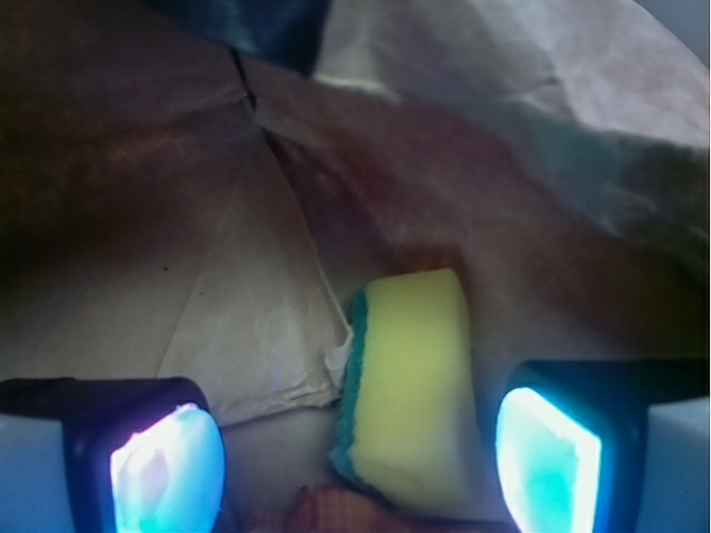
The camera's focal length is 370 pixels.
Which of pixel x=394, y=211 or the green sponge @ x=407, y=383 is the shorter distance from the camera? The green sponge @ x=407, y=383.
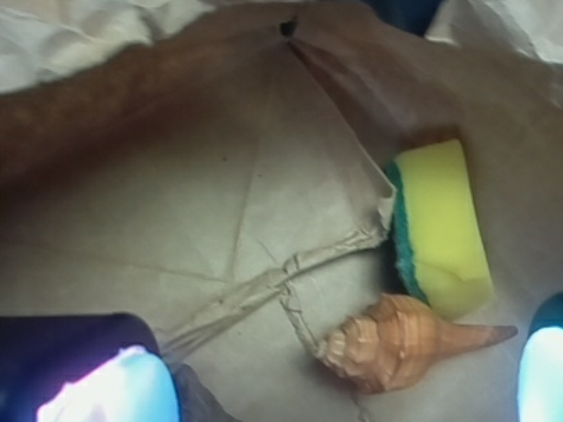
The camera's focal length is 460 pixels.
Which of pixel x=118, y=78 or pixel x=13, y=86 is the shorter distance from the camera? Pixel x=13, y=86.
